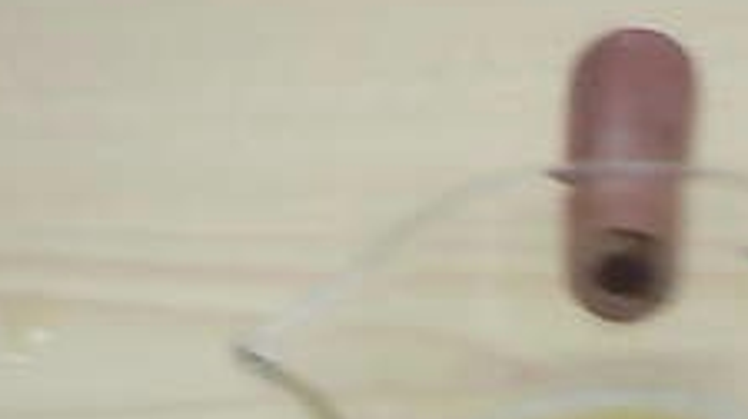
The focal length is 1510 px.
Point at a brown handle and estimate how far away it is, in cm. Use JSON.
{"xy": [636, 91], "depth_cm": 19.7}
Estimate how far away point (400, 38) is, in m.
0.30
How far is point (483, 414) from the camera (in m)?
0.22
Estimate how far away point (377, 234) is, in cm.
25.5
